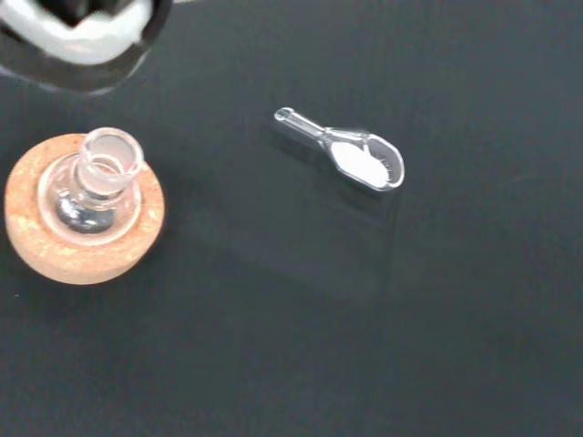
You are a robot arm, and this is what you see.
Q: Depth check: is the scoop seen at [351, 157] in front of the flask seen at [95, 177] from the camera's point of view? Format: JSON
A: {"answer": false}
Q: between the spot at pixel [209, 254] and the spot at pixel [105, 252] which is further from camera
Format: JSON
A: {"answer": "spot at pixel [209, 254]"}
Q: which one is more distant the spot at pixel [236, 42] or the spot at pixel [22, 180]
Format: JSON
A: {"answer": "spot at pixel [236, 42]"}
